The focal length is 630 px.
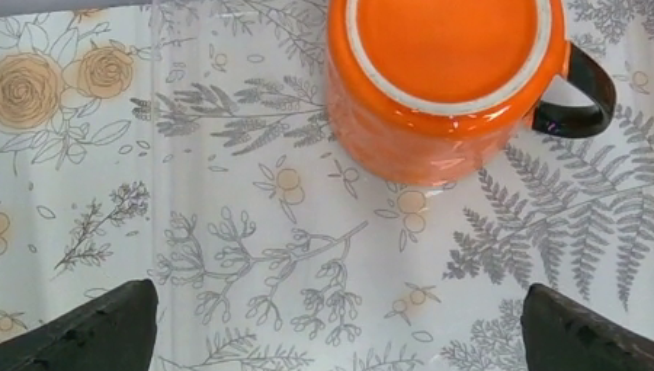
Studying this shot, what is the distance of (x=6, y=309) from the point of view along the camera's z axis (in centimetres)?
28.8

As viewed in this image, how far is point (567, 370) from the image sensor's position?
0.375 ft

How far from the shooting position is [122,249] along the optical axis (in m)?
0.29

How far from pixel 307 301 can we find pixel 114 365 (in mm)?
165

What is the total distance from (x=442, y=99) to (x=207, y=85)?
5.30 inches

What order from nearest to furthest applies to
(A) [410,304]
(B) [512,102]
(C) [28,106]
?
1. (B) [512,102]
2. (A) [410,304]
3. (C) [28,106]

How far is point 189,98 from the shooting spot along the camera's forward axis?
0.30 meters

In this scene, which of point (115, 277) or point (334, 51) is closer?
point (334, 51)

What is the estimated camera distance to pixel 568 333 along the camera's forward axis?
0.11 metres

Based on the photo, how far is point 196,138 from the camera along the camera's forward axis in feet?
0.98

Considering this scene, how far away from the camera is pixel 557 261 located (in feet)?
0.92

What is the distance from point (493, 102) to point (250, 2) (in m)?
0.15

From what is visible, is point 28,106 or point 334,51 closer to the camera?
point 334,51

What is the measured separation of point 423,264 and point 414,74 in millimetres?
102

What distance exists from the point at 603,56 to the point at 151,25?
0.720 feet

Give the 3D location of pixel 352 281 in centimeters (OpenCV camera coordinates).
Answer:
(1.2, 4.4, 28.3)

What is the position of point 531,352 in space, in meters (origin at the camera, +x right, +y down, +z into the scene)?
(0.046, 0.037, 0.137)

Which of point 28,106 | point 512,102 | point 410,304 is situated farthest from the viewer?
point 28,106

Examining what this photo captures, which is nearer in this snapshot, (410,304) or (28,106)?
(410,304)

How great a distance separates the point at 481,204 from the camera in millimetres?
288

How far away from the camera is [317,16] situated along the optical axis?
0.31 meters

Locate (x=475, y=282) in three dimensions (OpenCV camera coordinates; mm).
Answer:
(68, 44, 281)

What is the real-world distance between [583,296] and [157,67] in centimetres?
22.7
